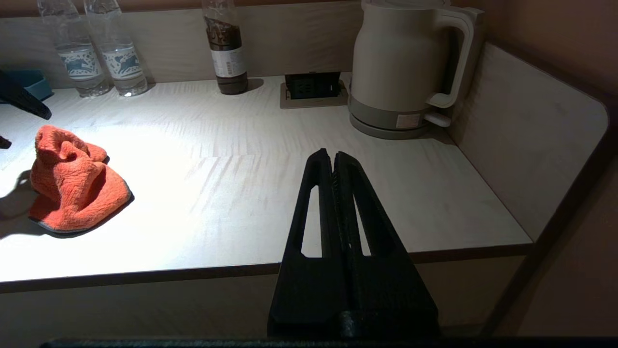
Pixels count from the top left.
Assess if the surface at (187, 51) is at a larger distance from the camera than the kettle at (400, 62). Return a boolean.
true
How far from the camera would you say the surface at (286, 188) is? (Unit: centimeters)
41.6 cm
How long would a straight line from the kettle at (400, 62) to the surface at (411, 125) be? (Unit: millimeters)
100 mm
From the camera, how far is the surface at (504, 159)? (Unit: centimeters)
37.4 cm
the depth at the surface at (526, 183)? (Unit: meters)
0.341 m
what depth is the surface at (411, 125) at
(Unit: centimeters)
47.9 cm
